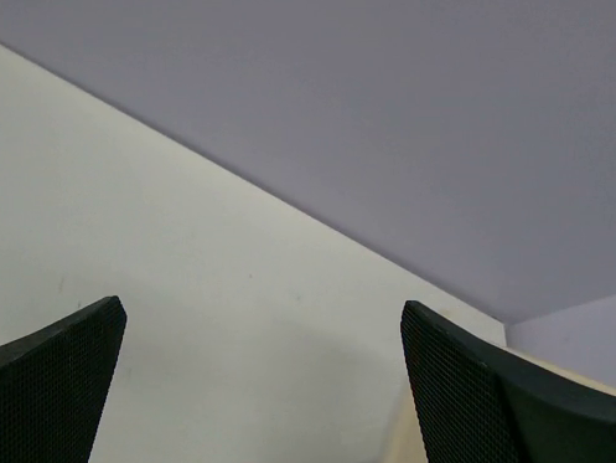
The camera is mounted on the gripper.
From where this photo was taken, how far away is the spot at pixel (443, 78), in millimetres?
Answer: Approximately 551 millimetres.
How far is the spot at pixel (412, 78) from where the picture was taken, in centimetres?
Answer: The depth is 55.3 centimetres.
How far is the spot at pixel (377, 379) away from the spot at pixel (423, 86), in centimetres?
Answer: Around 41.3 centimetres.
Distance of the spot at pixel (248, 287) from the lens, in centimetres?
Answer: Estimated at 63.2 centimetres.
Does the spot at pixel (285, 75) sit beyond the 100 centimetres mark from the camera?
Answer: no
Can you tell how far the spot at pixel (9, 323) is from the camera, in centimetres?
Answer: 43.4 centimetres or so.
